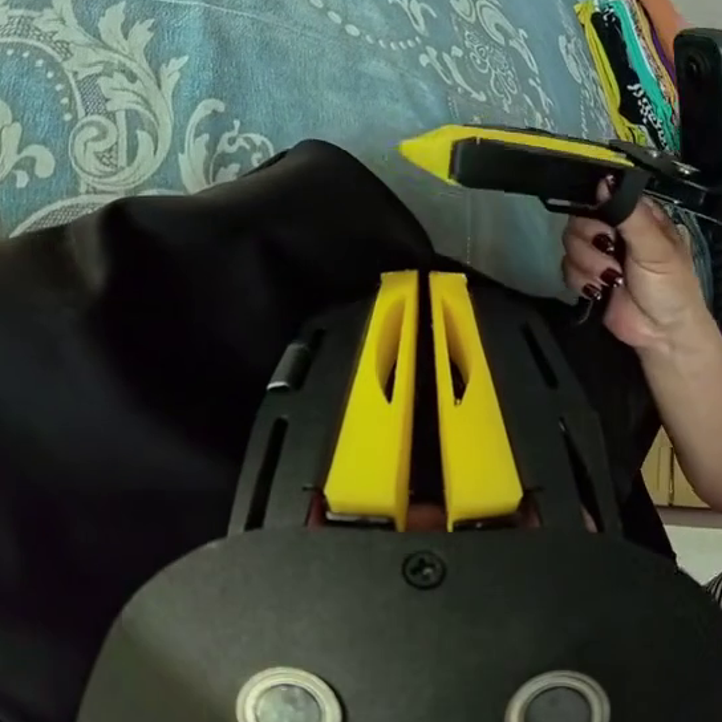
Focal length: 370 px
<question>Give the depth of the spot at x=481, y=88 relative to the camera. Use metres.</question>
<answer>0.28</answer>
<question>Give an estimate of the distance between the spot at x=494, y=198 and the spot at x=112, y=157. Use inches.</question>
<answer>11</answer>
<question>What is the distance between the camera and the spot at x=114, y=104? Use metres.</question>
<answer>0.13</answer>
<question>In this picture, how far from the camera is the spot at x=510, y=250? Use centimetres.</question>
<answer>29</answer>
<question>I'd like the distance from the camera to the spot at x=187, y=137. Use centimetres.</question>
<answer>15</answer>
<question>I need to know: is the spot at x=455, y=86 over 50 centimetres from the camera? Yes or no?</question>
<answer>No</answer>
